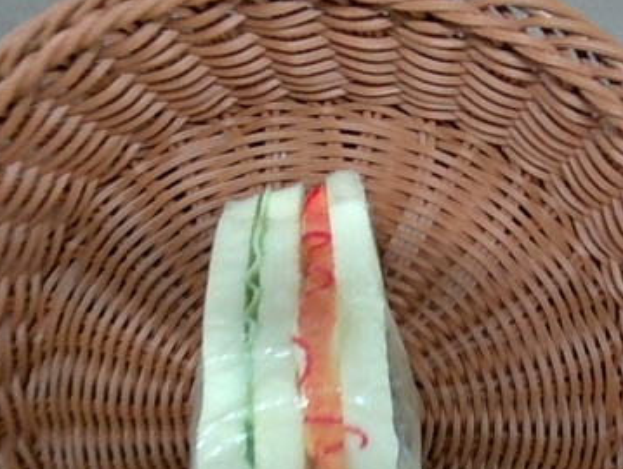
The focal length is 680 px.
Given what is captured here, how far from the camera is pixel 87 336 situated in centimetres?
24.9

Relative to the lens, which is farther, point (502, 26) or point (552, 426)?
point (552, 426)

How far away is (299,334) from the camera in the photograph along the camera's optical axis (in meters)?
0.17

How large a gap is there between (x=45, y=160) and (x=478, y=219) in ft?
0.46

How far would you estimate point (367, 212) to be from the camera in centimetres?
19.1

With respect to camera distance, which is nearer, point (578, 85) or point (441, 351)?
point (578, 85)

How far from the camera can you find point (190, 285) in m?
0.24

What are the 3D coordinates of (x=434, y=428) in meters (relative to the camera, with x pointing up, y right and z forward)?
(-0.071, 0.045, 0.239)

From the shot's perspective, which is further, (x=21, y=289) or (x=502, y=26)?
(x=21, y=289)

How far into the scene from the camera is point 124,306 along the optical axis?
24.8 centimetres

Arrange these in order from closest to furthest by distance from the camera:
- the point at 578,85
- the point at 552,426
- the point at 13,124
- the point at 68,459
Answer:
the point at 578,85
the point at 13,124
the point at 552,426
the point at 68,459

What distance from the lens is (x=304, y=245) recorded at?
0.19 m

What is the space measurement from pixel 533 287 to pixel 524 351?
0.02 m

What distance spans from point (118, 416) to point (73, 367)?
0.95 inches

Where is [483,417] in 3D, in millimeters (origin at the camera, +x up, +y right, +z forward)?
(-66, 62, 233)

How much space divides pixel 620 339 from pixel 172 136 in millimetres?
170

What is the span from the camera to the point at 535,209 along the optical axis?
8.87 inches

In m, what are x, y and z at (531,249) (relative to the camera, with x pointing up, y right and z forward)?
(-0.005, 0.076, 0.226)

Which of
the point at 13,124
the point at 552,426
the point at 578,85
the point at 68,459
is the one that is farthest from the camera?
the point at 68,459

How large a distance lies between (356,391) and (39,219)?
13.4 centimetres

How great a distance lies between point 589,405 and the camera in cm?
22.7

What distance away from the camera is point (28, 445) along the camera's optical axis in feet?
0.84

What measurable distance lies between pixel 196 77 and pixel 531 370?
0.485 ft
